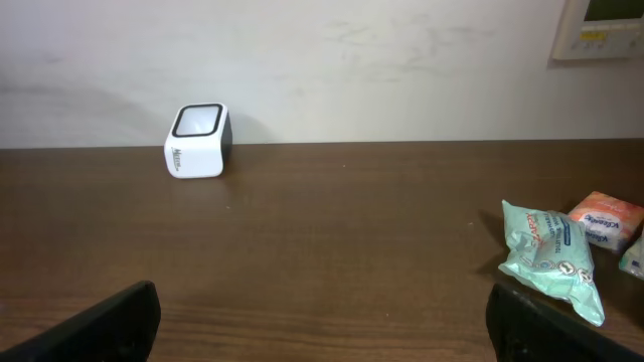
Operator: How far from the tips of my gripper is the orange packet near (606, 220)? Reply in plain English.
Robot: 39.7 cm.
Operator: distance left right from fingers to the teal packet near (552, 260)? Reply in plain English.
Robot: Close to 20.5 cm to the right.
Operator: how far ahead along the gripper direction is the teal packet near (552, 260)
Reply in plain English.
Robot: It's 16.0 cm.
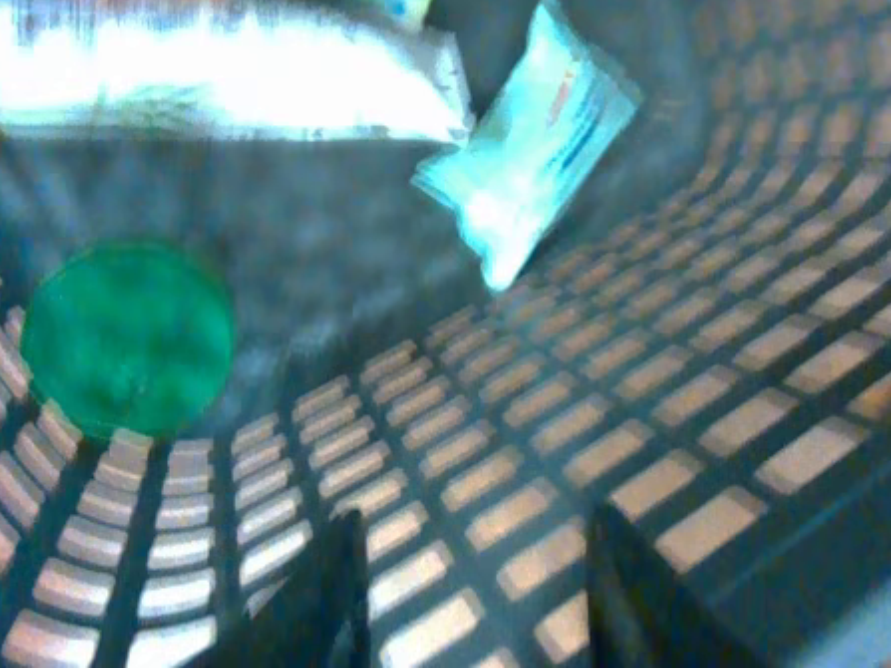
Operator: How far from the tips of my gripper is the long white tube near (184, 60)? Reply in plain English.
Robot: 22.3 cm.
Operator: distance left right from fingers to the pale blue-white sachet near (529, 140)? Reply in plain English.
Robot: Close to 2.3 cm to the right.
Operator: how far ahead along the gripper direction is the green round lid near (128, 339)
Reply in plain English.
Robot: It's 13.7 cm.
